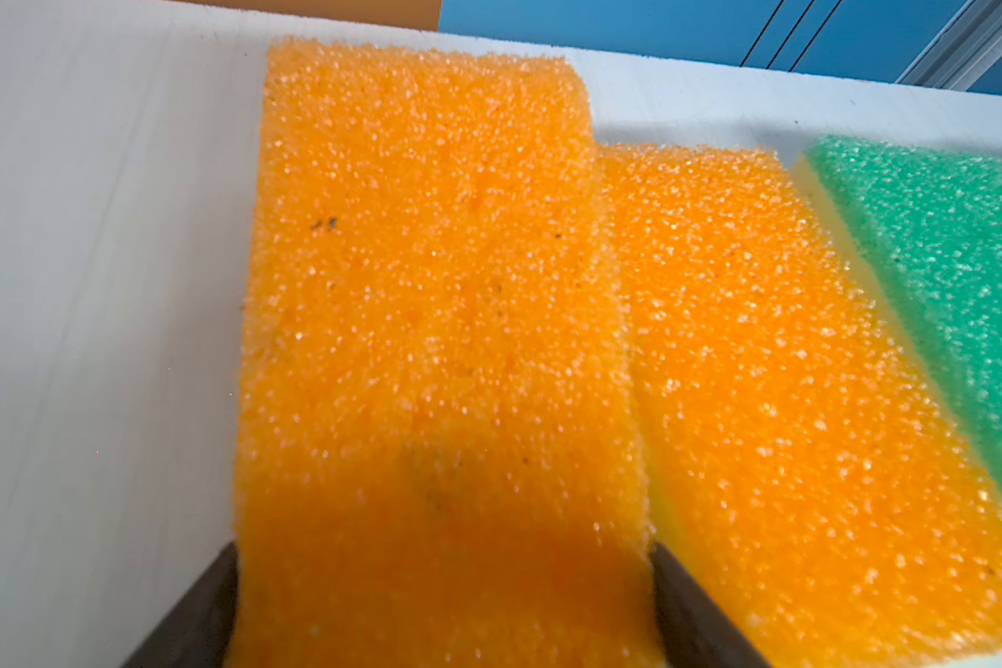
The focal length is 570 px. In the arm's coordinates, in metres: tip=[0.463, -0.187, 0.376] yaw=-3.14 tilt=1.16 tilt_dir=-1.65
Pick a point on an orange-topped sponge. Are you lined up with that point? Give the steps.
Orange-topped sponge: at (445, 372)
Going straight down, the gripper lands at: (440, 581)
Error right in the image ≈ -0.004 m
Error up in the image ≈ 0.022 m
Image right, in the arm's axes = (cos(yaw), sin(yaw)) = (cos(-3.14), sin(-3.14)) = (-1.000, -0.002)
Image up, in the arm's axes = (-sin(yaw), cos(yaw)) = (0.002, -1.000)
Move = error right * image right + error up * image up = -0.004 * (-1.000, -0.002) + 0.022 * (0.002, -1.000) = (0.004, -0.022) m
New position = tip + move = (0.463, -0.187) + (0.004, -0.022) = (0.467, -0.209) m
Length of the move = sqrt(0.004^2 + (-0.022)^2) = 0.022 m
Lined up (within 0.02 m)? 0.022 >= 0.02, so no
